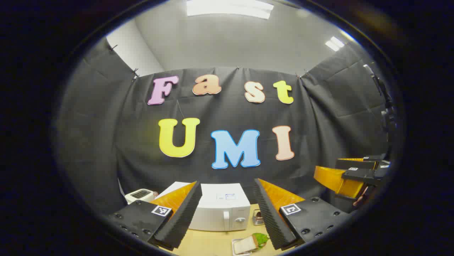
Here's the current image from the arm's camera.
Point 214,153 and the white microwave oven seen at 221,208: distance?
47.6 cm
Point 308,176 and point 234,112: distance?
88.2 cm
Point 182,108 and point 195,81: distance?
32.7 cm
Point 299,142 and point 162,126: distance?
114.4 cm
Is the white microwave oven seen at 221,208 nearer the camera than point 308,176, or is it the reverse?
The white microwave oven seen at 221,208
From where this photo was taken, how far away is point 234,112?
88.9 cm
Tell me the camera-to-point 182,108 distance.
87.9 cm
